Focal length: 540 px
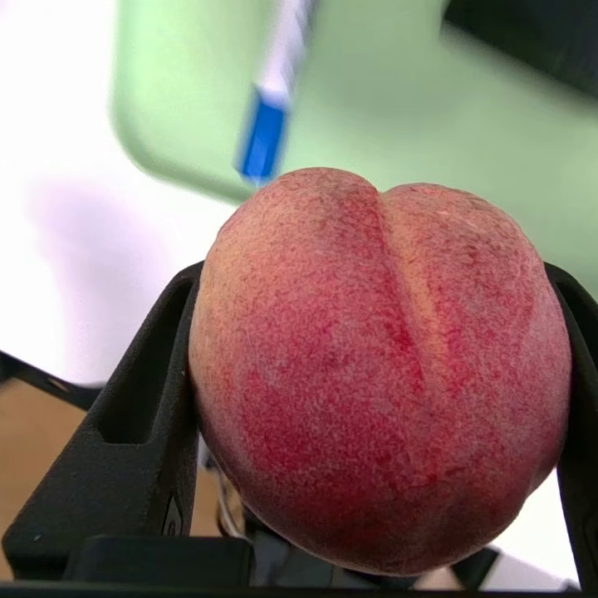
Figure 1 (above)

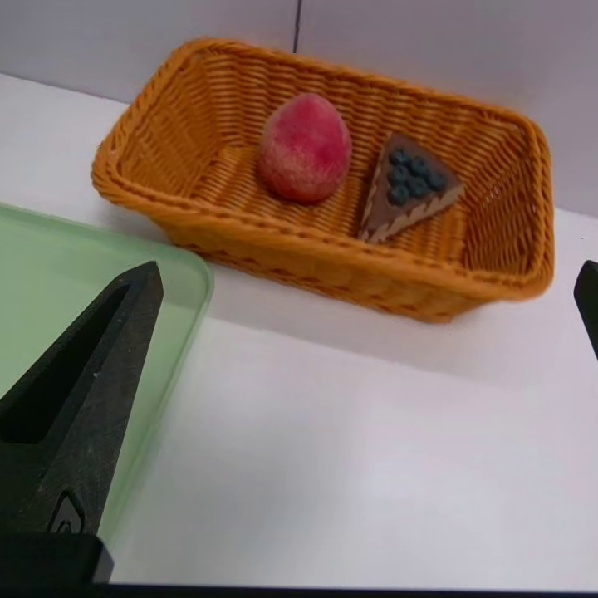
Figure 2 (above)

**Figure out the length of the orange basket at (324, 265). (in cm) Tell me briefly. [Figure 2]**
Looks like 30.0cm.

